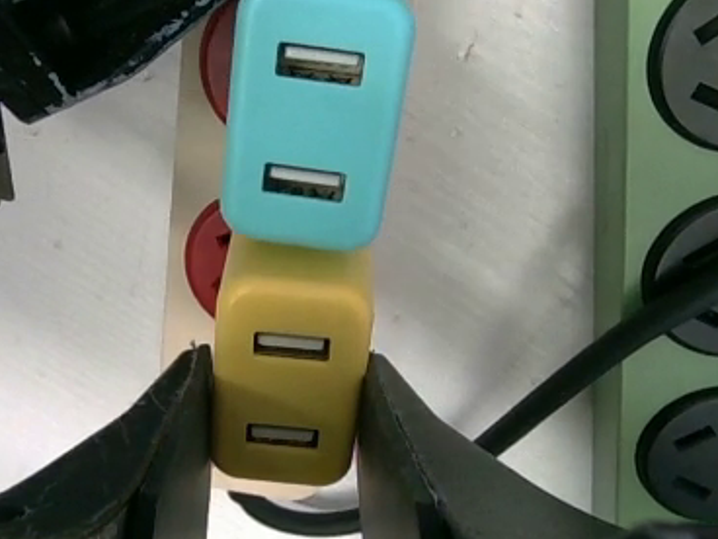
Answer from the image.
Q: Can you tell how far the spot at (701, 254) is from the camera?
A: around 16.6 centimetres
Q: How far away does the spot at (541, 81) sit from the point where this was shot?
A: around 18.4 centimetres
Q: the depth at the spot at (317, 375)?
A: around 13.1 centimetres
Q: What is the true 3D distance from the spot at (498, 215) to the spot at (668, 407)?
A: around 6.0 centimetres
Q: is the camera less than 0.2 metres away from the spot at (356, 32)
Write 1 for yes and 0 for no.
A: 1
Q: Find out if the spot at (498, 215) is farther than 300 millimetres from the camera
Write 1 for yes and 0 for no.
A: 0
